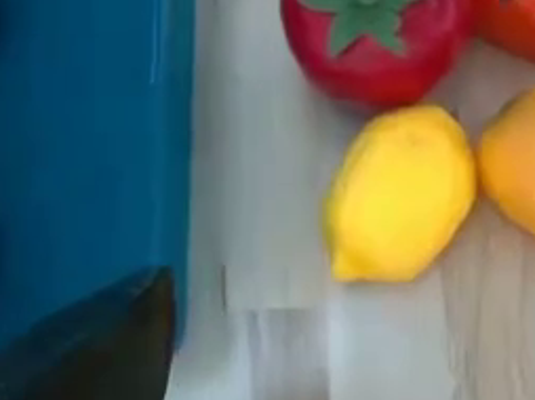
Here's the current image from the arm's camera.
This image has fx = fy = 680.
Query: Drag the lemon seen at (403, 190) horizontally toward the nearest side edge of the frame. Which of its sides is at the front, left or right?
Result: Right.
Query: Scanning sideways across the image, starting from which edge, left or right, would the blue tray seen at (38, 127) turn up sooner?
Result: Left.
